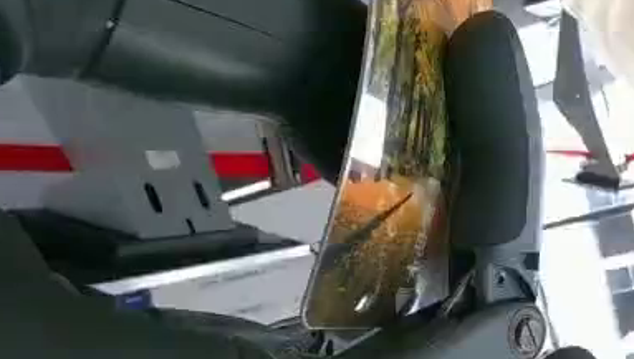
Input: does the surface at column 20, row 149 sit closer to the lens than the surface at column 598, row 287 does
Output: yes
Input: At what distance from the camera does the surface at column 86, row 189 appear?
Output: 110.7 cm
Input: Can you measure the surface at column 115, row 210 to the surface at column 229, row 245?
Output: 18.2 cm
